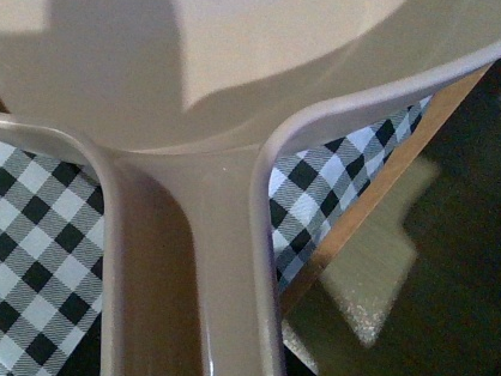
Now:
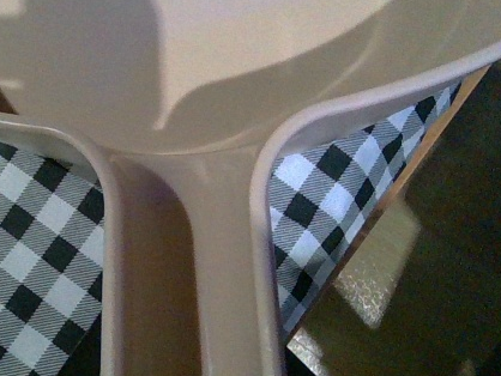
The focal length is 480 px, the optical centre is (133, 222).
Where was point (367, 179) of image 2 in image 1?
[331, 191]
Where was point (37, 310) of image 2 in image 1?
[48, 283]
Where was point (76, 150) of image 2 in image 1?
moved
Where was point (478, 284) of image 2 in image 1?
[472, 313]
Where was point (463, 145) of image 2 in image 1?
[463, 178]
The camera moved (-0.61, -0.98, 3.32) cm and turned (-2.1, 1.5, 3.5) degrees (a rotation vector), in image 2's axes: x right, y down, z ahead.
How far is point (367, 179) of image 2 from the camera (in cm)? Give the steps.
Match in image 1: (331, 191)
Lens distortion: small
Without the rotation = (331, 191) rotated by (2.1, -1.5, -3.5) degrees = (314, 162)
Disparity in x = 314 - 367 = -53 px
Pixels from centre = 314 - 133 = 181 px
Depth = (focal length · move right - pixels from centre · move ahead) / disparity = (480 · (-0.61) - 181 · 3.32) / (-53) = (-292.8 - 600.92) / (-53) = -893.72 / (-53) = 16.9 cm
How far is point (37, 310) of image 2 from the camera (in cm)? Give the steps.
Match in image 1: (48, 283)
Lens distortion: small
Without the rotation = (48, 283) rotated by (2.1, -1.5, -3.5) degrees = (39, 271)
Disparity in y = 271 - 310 = -39 px
Pixels from centre = 271 - 222 = 49 px
Depth = (focal length · move down - pixels from centre · move ahead) / disparity = (480 · (-0.98) - 49 · 3.32) / (-39) = (-470.4 - 162.68) / (-39) = -633.08 / (-39) = 16.2 cm
